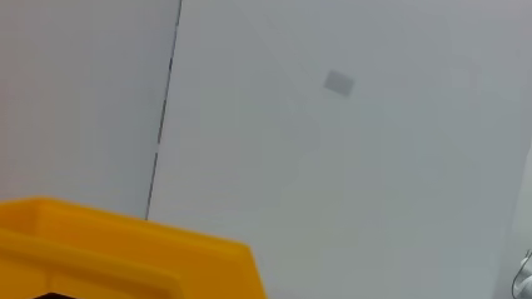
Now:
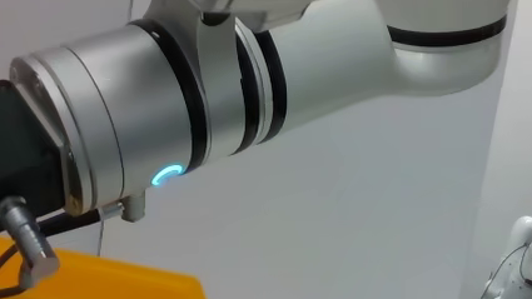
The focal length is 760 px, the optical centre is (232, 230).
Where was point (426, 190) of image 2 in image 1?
[469, 167]
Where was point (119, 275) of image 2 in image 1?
[174, 240]
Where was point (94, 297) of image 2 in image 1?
[150, 259]
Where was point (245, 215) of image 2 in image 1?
[290, 186]
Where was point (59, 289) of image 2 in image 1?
[117, 251]
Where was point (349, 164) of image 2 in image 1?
[394, 139]
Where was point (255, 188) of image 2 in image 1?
[301, 160]
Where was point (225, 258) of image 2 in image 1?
[269, 227]
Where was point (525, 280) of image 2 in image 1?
out of view
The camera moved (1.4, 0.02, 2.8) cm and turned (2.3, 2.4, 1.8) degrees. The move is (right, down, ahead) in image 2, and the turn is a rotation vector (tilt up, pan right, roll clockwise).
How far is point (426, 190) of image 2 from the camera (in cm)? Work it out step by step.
In image 1: (469, 167)
Lens distortion: small
Corrected for the turn = (469, 167) rotated by (-2.3, -2.4, -1.8) degrees = (432, 191)
Shift in x = 432 - 426 = 6 px, too small to triangulate
Estimated depth ≈ 77.6 cm
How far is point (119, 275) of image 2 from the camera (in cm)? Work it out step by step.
In image 1: (174, 240)
Lens distortion: small
Corrected for the turn = (174, 240) rotated by (-2.3, -2.4, -1.8) degrees = (143, 273)
Shift in x = 143 - 119 = 24 px
Pixels from centre = 143 - 232 = -89 px
Depth = (focal length * move right - pixels from centre * move ahead) / shift = (760 * 1.4 - (-89) * 2.8) / 24 = (1064 - (-249.2)) / 24 = 1313.2 / 24 = 54.7 cm
